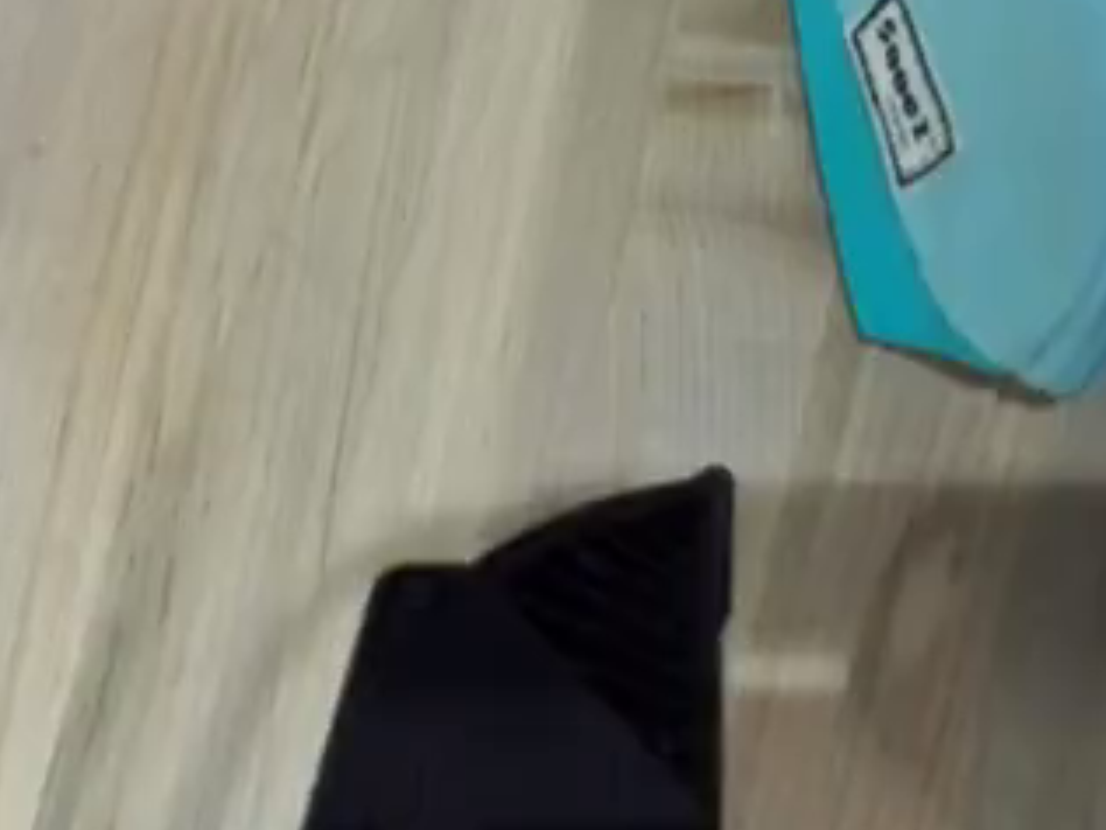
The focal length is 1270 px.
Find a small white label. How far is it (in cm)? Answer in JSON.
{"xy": [901, 85], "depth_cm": 23.0}
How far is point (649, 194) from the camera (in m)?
0.272
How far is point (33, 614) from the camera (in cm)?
27.1
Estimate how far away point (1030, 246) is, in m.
0.210
